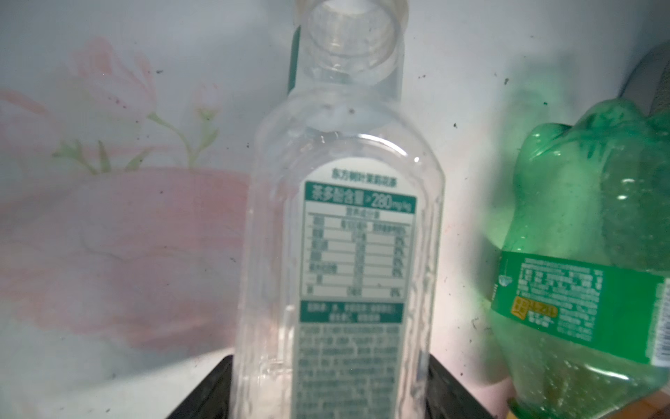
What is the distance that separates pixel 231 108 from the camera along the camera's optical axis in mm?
104

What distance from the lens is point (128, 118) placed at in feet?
0.312

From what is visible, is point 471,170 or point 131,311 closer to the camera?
point 131,311

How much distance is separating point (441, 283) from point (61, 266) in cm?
17.7

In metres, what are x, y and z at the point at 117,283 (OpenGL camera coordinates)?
(-0.086, -0.021, -0.096)

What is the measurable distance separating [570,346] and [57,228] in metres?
0.208

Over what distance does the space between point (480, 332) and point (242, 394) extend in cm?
14.4

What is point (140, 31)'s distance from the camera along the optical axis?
0.095 m

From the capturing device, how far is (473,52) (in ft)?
0.444

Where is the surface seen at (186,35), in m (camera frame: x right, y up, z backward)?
(-0.059, 0.076, -0.099)

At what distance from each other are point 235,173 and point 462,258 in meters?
0.133

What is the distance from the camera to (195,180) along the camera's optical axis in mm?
102

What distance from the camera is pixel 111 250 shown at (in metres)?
0.095

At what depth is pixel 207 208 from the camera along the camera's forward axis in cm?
10.4

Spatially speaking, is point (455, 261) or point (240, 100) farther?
point (455, 261)

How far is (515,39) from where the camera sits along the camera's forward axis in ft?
0.467

